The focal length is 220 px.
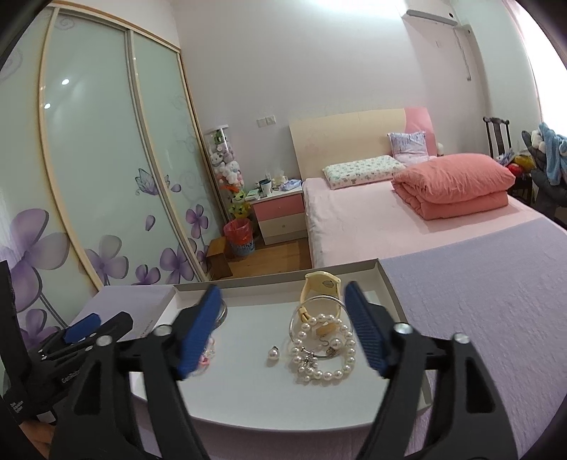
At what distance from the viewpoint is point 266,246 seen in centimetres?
202.1

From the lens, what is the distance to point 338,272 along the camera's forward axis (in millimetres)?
285

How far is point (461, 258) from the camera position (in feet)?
0.83

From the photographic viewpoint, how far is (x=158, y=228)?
1.26 m

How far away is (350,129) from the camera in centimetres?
181.6

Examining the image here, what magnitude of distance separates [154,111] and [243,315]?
1674mm

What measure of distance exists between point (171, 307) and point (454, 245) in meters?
0.48

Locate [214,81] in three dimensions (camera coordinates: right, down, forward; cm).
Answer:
(-68.1, -148.3, 173.5)

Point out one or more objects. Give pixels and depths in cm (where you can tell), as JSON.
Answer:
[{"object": "lilac cloth", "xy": [478, 300]}, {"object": "pearl bracelet", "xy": [324, 319]}, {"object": "yellow watch", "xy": [321, 283], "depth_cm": 26.2}, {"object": "loose pearl drop", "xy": [272, 354], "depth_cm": 21.5}, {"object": "box", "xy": [283, 274]}]

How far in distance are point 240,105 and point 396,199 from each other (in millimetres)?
1627

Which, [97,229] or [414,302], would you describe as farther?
[97,229]

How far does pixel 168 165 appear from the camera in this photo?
4.655ft

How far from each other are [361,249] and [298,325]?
709mm

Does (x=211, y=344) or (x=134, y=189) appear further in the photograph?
(x=134, y=189)

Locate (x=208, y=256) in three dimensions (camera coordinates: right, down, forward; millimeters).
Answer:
(-591, 213, 1674)

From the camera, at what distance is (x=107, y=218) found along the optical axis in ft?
2.76

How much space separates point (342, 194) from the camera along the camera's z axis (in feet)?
4.93

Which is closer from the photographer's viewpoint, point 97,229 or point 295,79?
point 97,229
